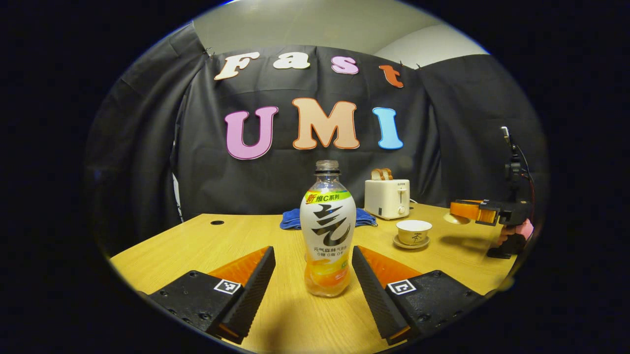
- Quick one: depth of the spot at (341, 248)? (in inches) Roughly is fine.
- 6 inches.
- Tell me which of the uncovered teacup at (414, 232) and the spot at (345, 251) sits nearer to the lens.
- The spot at (345, 251).
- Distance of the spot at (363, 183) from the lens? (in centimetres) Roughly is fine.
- 86 centimetres.
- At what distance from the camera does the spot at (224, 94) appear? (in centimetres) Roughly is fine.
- 72 centimetres.
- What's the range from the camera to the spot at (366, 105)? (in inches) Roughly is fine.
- 34 inches.
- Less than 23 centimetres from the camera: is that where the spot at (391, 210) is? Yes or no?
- No.
